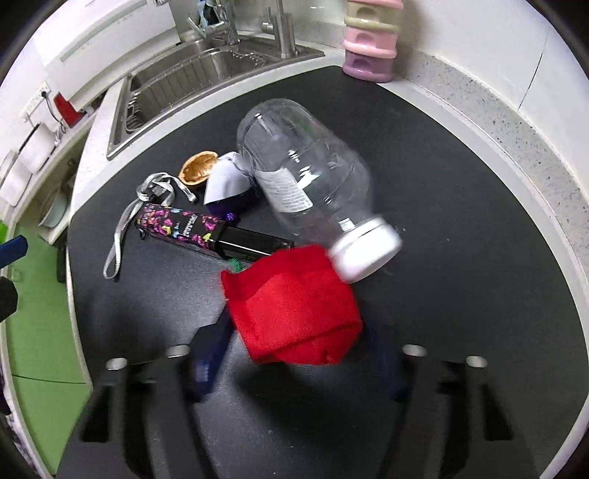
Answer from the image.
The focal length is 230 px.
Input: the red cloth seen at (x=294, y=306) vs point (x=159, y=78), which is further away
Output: Point (x=159, y=78).
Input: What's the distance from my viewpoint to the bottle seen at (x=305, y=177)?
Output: 10.9 cm.
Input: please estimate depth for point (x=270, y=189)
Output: 11.9 cm.
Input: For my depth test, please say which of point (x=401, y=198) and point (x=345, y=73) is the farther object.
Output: Point (x=345, y=73).
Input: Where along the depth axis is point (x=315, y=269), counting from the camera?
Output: 9.7 cm.
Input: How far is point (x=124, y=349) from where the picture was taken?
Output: 12.6 cm.
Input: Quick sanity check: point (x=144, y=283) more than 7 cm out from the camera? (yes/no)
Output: Yes.
